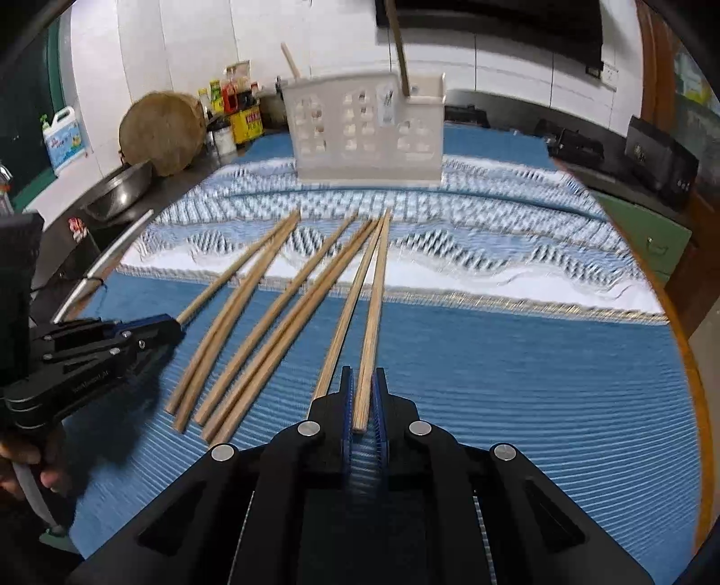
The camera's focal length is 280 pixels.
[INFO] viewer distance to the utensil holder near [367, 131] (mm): 270
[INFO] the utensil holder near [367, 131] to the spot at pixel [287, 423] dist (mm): 298
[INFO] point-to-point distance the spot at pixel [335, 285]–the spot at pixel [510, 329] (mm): 131
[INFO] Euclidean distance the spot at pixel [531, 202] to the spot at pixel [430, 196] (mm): 130
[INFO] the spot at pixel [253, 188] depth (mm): 361
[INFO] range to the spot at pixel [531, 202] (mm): 274
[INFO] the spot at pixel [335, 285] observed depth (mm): 210
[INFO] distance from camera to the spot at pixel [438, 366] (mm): 156
